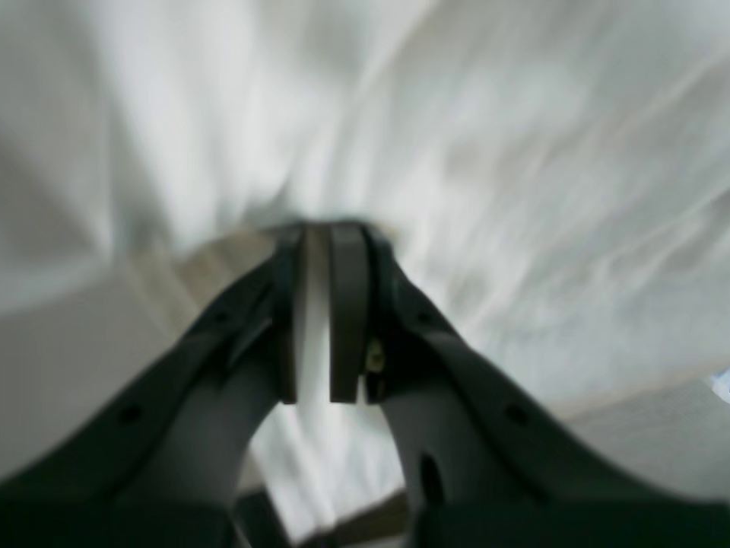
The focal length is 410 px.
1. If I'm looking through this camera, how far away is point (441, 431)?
Depth: 7.5 centimetres.
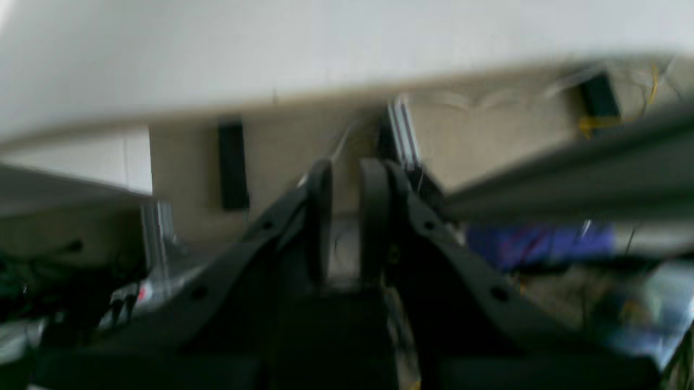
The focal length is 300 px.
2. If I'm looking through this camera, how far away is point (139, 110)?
Depth: 18.8 centimetres.
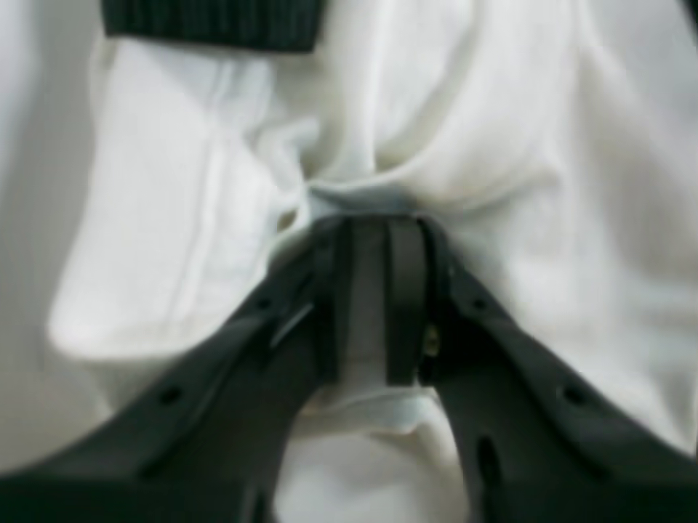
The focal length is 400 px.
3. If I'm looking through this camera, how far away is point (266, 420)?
Depth: 7.9 centimetres.
